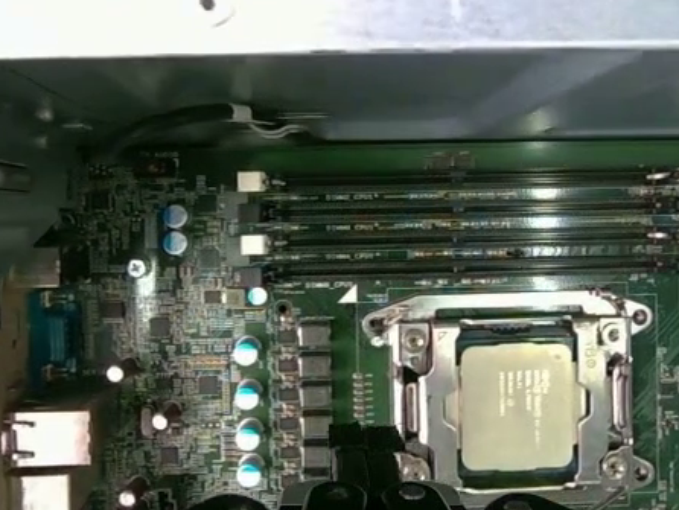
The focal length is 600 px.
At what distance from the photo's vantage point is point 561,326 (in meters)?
0.211

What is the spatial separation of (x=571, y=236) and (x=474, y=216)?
0.035m

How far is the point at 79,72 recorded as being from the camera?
113 millimetres

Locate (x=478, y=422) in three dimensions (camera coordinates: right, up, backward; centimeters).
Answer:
(4.7, -5.7, -20.9)

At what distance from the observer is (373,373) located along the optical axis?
21.4 centimetres

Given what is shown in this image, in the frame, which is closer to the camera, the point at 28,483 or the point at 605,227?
the point at 28,483

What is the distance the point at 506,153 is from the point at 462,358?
0.238ft

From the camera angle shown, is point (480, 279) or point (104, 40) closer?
point (104, 40)

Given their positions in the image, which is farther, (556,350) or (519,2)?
(556,350)

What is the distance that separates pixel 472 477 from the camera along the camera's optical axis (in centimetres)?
21.2

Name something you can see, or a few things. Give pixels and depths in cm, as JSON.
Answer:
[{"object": "cpu", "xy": [518, 395], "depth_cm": 20.8}, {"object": "cover", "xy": [419, 404], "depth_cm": 20.9}]

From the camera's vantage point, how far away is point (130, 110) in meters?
0.148

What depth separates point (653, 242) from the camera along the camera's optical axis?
211mm

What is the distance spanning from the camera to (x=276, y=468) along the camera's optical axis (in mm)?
214

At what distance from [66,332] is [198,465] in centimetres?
6.4

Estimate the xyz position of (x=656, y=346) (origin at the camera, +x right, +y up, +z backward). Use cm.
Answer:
(11.4, -3.2, -21.9)

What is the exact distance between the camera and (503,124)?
0.185m

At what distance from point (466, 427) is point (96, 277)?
0.137 meters
